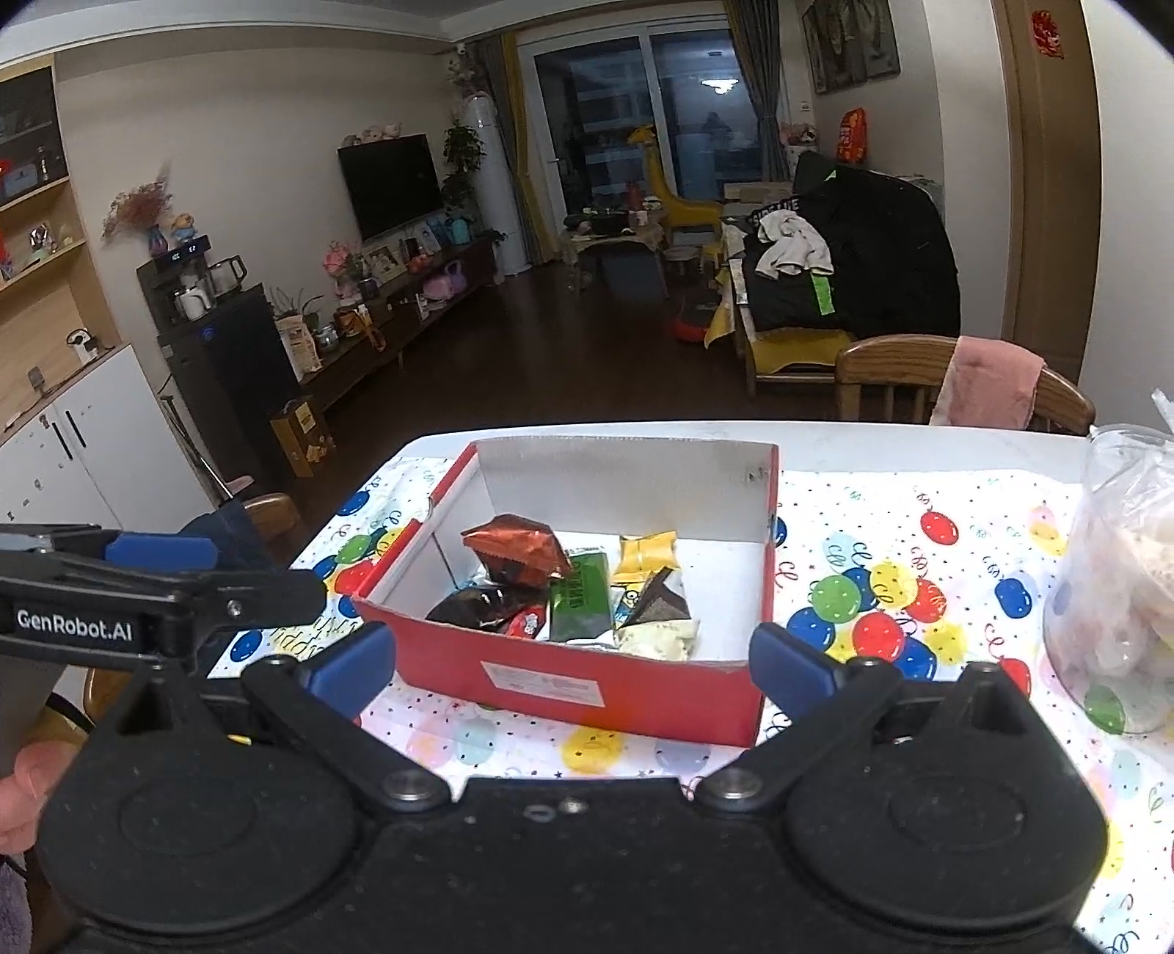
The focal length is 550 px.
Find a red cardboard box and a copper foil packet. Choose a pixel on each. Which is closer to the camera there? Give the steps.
Red cardboard box: pixel (601, 492), depth: about 50.7 cm
Copper foil packet: pixel (515, 548), depth: about 40.9 cm
Comparison: 40.9 < 50.7
Answer: copper foil packet
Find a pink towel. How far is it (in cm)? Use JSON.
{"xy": [988, 389], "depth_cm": 65.2}
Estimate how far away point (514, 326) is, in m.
3.433
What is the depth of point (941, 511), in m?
0.459
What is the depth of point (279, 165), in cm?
239.3
